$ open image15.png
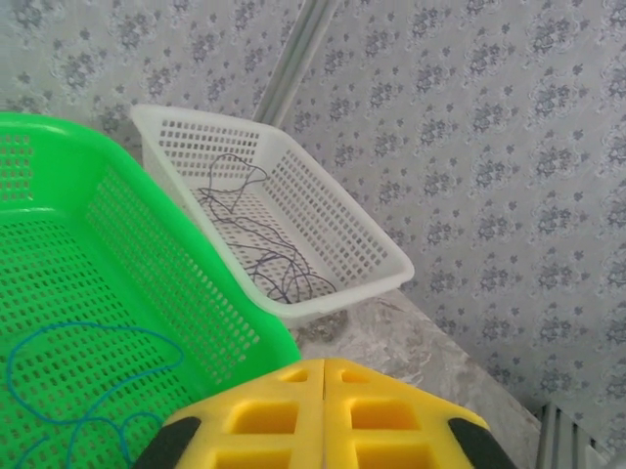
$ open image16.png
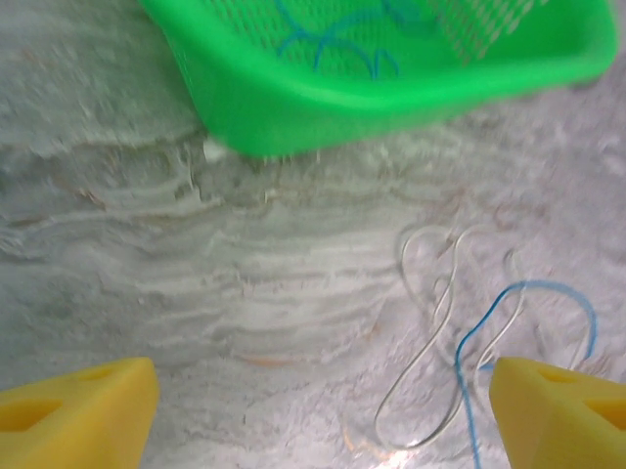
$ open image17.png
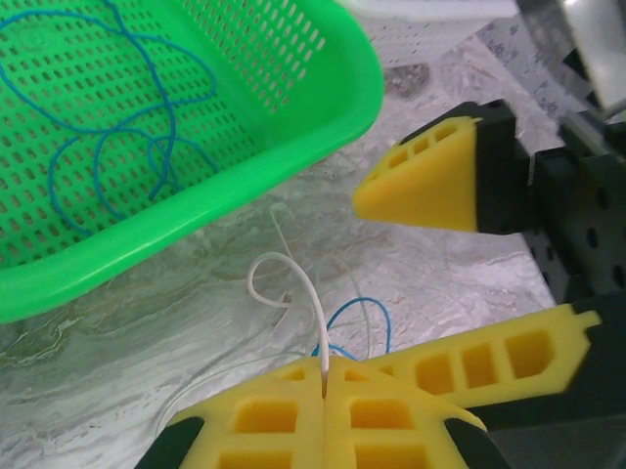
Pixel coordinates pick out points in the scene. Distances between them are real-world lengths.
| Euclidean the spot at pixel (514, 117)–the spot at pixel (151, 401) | 21.3 cm. |
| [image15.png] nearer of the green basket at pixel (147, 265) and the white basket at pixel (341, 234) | The green basket. |
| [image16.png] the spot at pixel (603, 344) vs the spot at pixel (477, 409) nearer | The spot at pixel (477, 409). |
